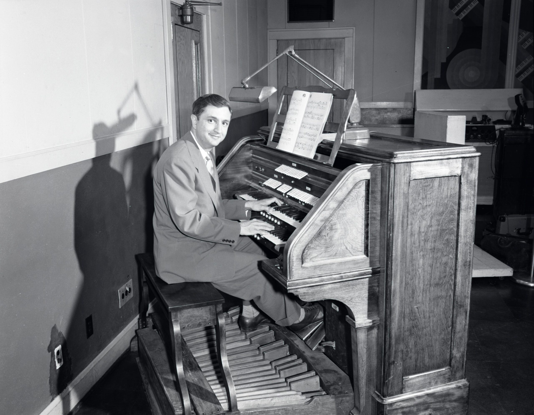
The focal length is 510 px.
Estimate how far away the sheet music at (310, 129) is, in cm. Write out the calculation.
Opposite edges: (323, 93), (303, 156)
Physical size ≈ 33.4 cm
Size in pixels = √((323 - 303)² + (156 - 93)²) = 66 px
Distance from the camera = focal length · physical size / size in pixels = 510 · 33.4 / 66 = 258.1 cm
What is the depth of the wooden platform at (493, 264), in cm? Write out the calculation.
Opposite edges: (472, 269), (513, 269)
Physical size ≈ 33.1 cm
Size in pixels = 513 - 472 = 41 px
Distance from the camera = focal length · physical size / size in pixels = 510 · 33.1 / 41 = 411.7 cm
